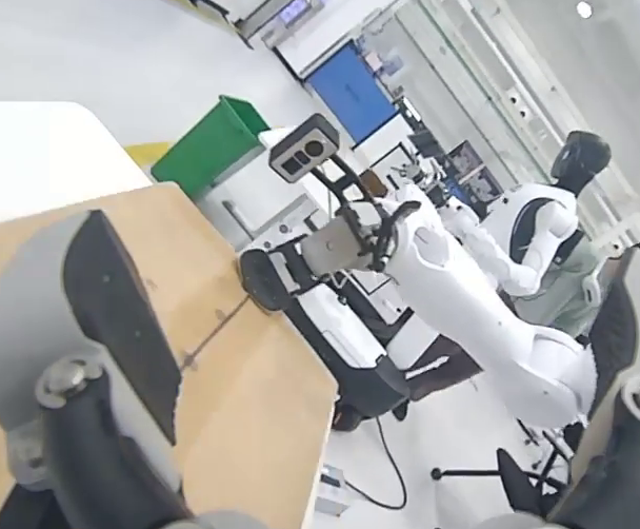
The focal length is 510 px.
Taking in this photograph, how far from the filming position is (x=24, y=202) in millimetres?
523

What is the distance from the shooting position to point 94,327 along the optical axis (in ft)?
0.293

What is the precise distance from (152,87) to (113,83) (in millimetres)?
363

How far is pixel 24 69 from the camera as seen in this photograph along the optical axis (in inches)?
74.36

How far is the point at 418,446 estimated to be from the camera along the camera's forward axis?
107.54 inches

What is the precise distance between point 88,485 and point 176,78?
3390 mm

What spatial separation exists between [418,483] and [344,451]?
1.788 ft

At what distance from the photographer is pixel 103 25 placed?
2.705m

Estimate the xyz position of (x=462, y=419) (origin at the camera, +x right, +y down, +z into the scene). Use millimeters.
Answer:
(981, 1065, 3457)

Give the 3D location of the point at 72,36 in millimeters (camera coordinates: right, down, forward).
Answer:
(-1165, -1069, 2353)

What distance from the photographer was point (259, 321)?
42.5 centimetres

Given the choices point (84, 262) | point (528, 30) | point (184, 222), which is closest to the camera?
point (84, 262)

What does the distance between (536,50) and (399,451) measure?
5.079m

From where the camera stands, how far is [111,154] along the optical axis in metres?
0.724

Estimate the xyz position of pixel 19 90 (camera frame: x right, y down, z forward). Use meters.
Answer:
(-1.056, -0.612, 1.787)

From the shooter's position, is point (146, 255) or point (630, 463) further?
point (146, 255)

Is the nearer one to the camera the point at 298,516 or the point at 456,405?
the point at 298,516

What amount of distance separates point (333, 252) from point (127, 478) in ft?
1.255

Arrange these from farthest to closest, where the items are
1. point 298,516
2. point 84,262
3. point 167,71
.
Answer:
point 167,71 > point 298,516 > point 84,262

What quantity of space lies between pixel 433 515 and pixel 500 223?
1423 mm

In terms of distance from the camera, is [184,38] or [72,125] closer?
[72,125]

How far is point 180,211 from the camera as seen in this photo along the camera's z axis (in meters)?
0.427

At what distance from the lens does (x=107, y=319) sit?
0.310 ft
